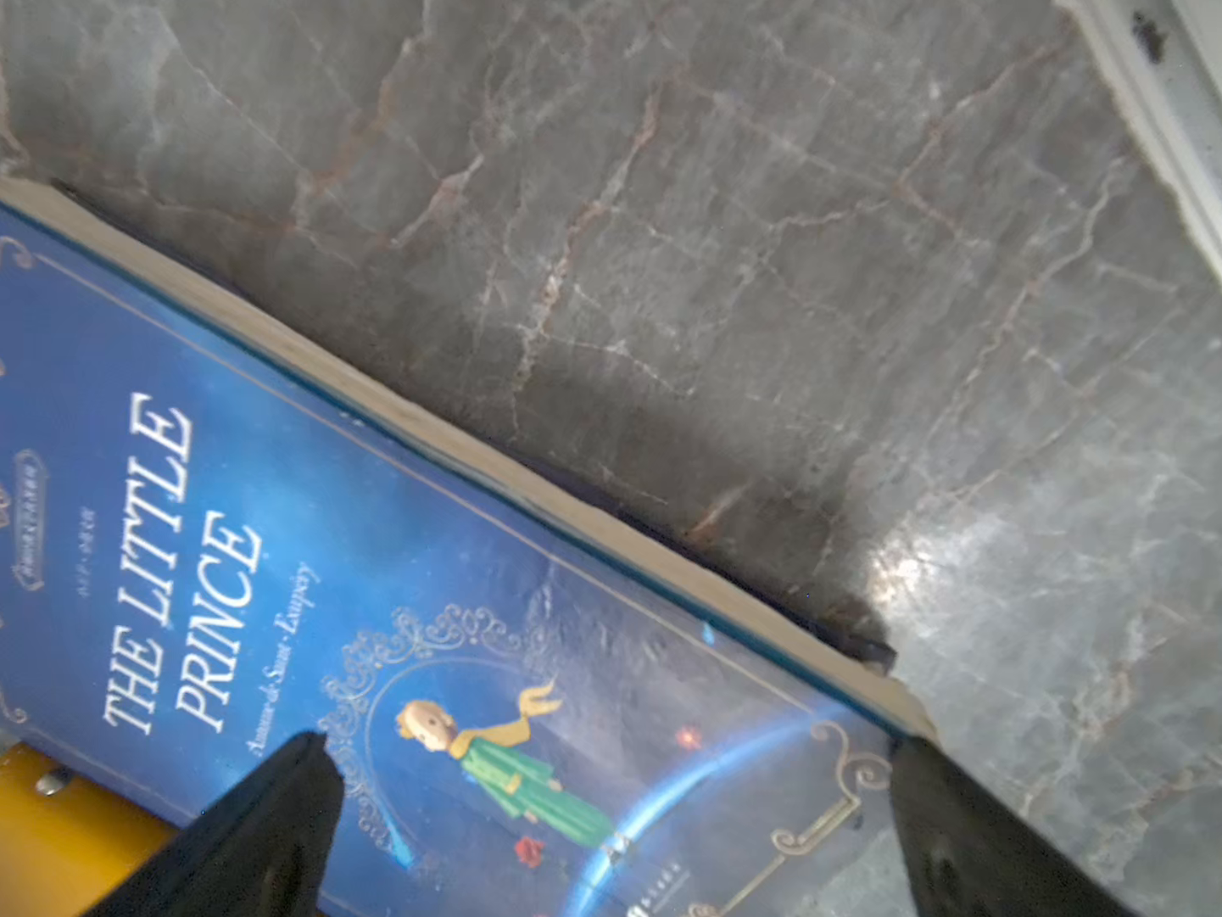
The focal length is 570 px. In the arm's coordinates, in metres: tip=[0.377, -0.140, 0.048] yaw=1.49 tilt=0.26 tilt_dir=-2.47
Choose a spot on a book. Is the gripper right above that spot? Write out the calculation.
Book: pixel (248, 556)
Where the gripper would land: (626, 678)
Gap right in the picture ≈ -0.085 m
Gap up in the picture ≈ 0.016 m
Picture right, in the arm's axes = (cos(yaw), sin(yaw)) = (cos(1.49), sin(1.49)) = (0.081, 0.997)
Picture up, in the arm's axes = (-sin(yaw), cos(yaw)) = (-0.997, 0.081)
Move = gap right × picture right + gap up × picture up = -0.085 × (0.081, 0.997) + 0.016 × (-0.997, 0.081) = (-0.023, -0.083) m
Target = tip + move = (0.377, -0.140) + (-0.023, -0.083) = (0.354, -0.223) m
Distance to move = √((-0.023)² + (-0.083)²) = 0.086 m
Lined up (within 0.02 m)? 0.086 ≥ 0.02, so no
